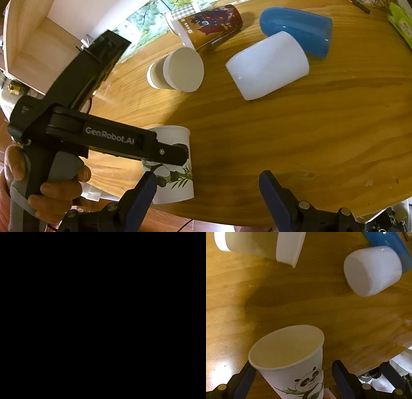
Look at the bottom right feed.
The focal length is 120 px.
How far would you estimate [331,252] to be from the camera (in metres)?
0.161

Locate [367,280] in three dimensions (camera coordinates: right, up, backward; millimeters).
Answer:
(70, 43, -129)

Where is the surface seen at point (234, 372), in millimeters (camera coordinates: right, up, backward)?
(-99, -75, -129)

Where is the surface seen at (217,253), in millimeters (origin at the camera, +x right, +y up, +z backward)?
(-109, 84, -108)

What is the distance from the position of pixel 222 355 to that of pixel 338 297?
17.6cm

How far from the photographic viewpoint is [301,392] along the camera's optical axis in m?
0.097

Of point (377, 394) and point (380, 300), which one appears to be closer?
point (377, 394)

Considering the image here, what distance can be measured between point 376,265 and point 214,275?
19.9cm

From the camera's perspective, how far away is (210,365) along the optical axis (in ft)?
0.379

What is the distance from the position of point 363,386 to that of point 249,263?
0.549 ft

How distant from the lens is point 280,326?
0.147 meters

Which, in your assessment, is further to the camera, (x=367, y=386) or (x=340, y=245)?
(x=340, y=245)

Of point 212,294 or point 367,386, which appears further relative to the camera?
point 212,294

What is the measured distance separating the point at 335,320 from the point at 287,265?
3.90 inches

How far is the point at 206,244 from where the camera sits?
0.099 meters

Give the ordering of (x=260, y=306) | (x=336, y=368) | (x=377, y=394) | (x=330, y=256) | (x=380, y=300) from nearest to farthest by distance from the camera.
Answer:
(x=377, y=394), (x=336, y=368), (x=260, y=306), (x=330, y=256), (x=380, y=300)

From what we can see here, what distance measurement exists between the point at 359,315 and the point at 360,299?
0.99 inches

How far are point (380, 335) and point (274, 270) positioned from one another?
0.223m

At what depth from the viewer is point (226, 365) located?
125 millimetres

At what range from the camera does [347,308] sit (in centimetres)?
17.9

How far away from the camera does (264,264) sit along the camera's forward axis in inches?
5.20

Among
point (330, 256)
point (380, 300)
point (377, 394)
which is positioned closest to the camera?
point (377, 394)

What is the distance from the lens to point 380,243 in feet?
0.491
